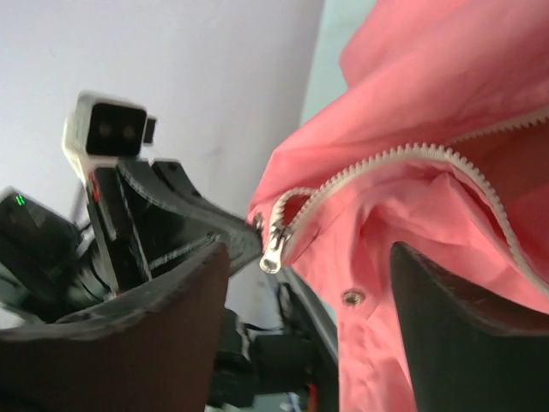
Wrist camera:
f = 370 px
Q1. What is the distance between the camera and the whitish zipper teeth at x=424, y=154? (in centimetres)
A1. 15.9 centimetres

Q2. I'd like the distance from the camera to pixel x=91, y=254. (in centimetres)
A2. 27.8 centimetres

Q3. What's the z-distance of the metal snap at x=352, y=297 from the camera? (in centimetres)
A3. 18.1 centimetres

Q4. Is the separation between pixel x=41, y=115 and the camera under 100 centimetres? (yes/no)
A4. yes

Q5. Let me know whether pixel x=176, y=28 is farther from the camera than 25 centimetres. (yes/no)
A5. yes

